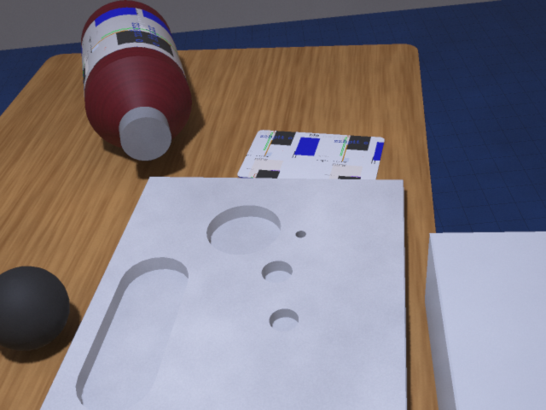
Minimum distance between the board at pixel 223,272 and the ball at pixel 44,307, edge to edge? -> roughly 7 mm
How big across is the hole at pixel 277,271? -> roughly 16 mm
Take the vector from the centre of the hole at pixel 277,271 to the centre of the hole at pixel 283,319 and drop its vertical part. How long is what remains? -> roughly 32 mm
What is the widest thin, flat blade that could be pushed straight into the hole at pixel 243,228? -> roughly 41 mm
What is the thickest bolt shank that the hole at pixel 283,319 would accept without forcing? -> roughly 14 mm
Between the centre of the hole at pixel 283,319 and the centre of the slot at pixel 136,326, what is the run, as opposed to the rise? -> roughly 70 mm
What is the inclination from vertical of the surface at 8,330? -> roughly 16°
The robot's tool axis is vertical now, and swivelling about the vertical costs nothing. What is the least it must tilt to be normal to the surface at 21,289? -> roughly 24°
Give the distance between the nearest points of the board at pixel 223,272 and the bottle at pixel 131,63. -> roughly 10 mm
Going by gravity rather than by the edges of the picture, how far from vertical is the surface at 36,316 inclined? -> roughly 26°
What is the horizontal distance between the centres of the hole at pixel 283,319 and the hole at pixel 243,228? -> roughly 70 mm
